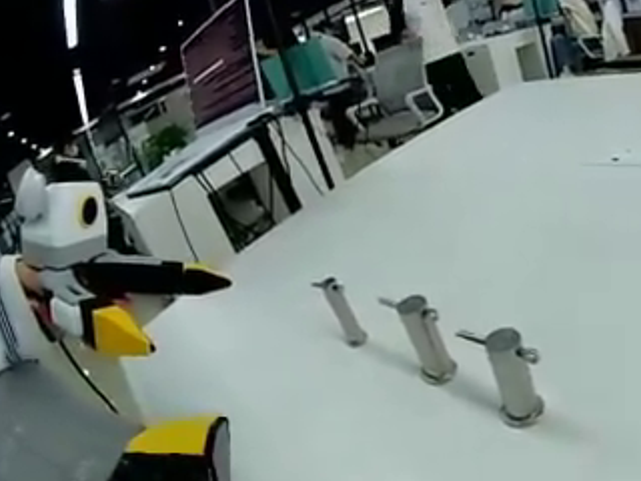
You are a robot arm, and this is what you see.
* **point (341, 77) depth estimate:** 192.2 cm
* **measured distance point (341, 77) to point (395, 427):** 188.9 cm
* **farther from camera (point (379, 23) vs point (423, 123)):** point (379, 23)
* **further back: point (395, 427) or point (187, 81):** point (187, 81)
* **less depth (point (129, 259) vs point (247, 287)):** point (129, 259)
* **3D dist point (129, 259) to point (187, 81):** 76.2 cm
